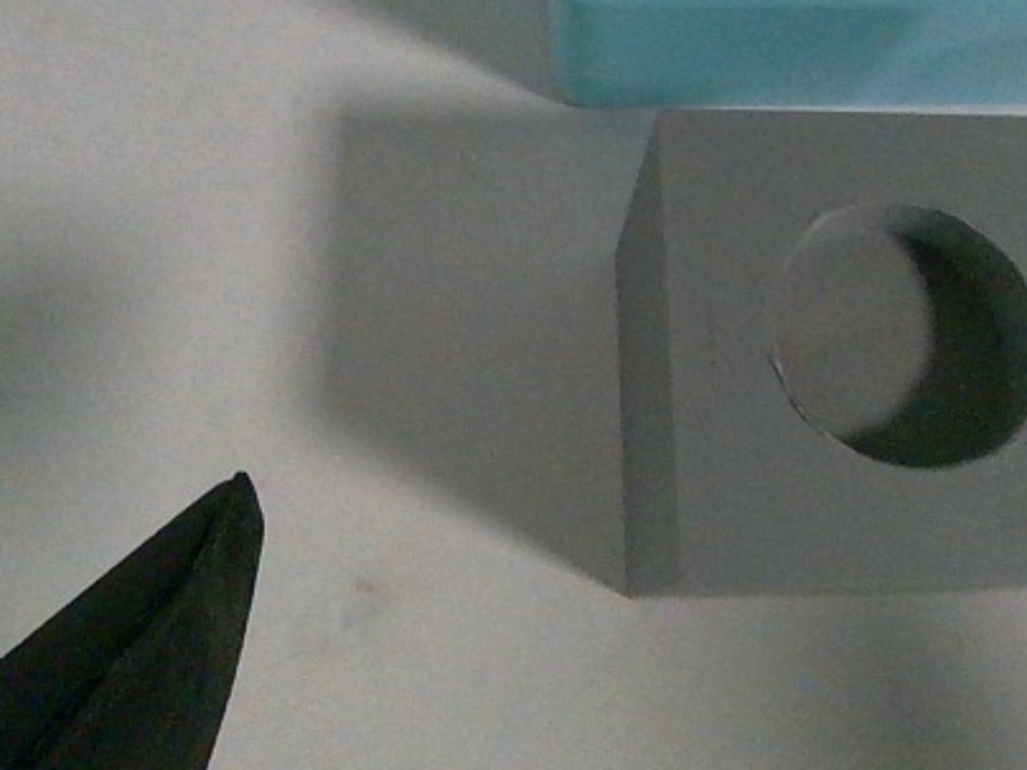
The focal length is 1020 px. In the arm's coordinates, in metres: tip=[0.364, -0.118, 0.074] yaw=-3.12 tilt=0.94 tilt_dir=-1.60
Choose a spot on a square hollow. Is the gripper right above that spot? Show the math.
Square hollow: at (885, 377)
Going straight down, the gripper lands at: (542, 620)
Gap right in the picture ~ 0.057 m
Gap up in the picture ~ 0.038 m
Picture right, in the arm's axes = (cos(yaw), sin(yaw)) = (cos(-3.12), sin(-3.12)) = (-1.000, -0.022)
Picture up, in the arm's axes = (-sin(yaw), cos(yaw)) = (0.022, -1.000)
Move = gap right * picture right + gap up * picture up = 0.057 * (-1.000, -0.022) + 0.038 * (0.022, -1.000) = (-0.056, -0.039) m
Goal = tip + move = (0.364, -0.118) + (-0.056, -0.039) = (0.308, -0.157) m
Distance to move = sqrt((-0.056)**2 + (-0.039)**2) = 0.068 m
Lined up (within 0.02 m)? 0.068 >= 0.02, so no
